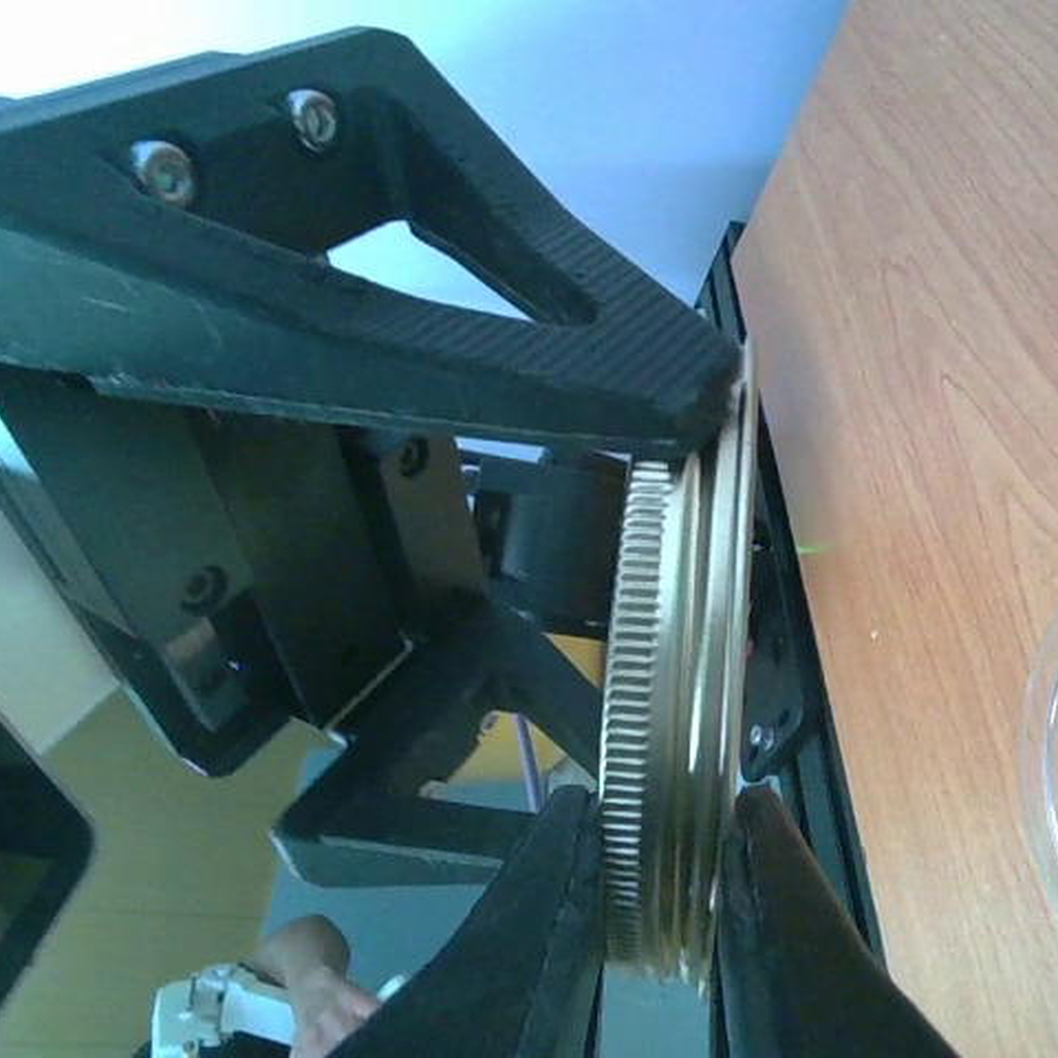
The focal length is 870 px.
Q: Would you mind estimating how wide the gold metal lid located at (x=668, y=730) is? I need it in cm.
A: The breadth of the gold metal lid located at (x=668, y=730) is about 1.2 cm.
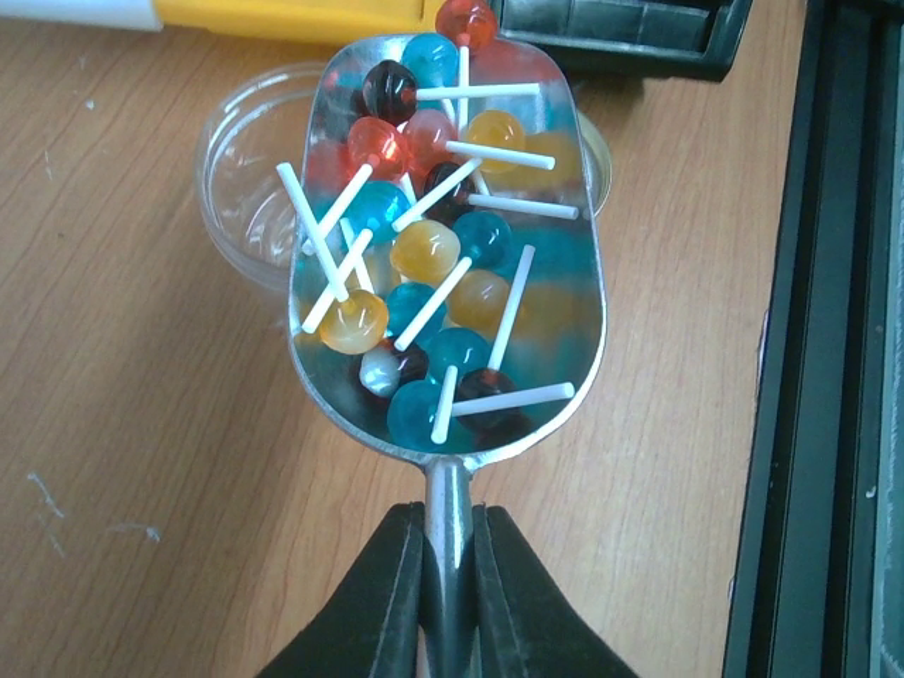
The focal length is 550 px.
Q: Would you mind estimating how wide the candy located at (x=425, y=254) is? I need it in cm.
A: The breadth of the candy located at (x=425, y=254) is about 1.3 cm.
